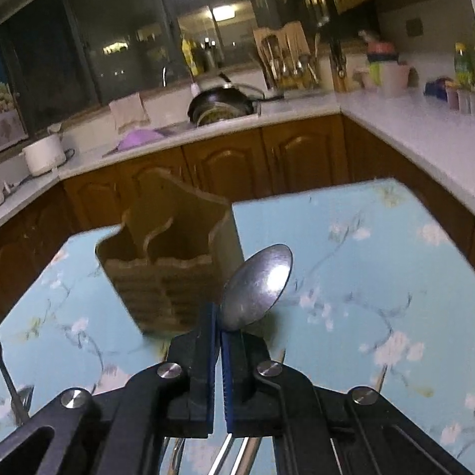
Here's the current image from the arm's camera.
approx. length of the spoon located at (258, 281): 1.5 in
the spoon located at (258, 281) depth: 4.3 in
